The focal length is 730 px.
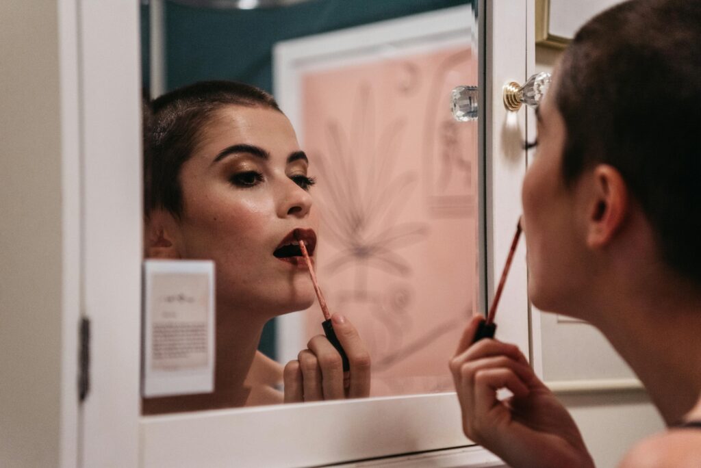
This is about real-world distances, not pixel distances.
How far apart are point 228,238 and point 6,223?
227 millimetres

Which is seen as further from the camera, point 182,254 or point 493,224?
point 493,224

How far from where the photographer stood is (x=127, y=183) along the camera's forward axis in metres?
0.71

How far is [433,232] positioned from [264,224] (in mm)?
306

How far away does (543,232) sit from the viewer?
2.56 ft

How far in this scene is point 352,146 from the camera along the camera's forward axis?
1.00 metres

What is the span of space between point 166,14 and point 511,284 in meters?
0.59

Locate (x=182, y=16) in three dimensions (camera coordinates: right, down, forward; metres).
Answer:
(-0.18, -0.24, 0.78)

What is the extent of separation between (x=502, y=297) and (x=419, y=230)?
15 centimetres

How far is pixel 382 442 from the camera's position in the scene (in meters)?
0.88

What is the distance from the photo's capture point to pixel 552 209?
2.50 feet

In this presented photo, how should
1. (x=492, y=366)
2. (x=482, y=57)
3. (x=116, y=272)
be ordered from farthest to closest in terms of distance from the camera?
1. (x=482, y=57)
2. (x=492, y=366)
3. (x=116, y=272)

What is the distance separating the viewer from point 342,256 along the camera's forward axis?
94 centimetres

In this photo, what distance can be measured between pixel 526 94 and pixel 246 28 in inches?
15.9

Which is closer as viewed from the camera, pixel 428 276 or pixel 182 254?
pixel 182 254

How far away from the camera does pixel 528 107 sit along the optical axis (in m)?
1.05

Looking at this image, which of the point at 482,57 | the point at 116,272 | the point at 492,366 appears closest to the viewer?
the point at 116,272

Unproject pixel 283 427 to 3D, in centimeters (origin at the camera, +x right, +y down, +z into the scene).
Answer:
(-7, 21, 79)

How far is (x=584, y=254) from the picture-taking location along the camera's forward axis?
0.74 m

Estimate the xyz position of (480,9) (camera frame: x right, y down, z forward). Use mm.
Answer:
(184, -316, 1024)

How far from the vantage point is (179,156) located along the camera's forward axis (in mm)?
786

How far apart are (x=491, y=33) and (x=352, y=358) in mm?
490

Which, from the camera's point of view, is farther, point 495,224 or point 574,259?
point 495,224
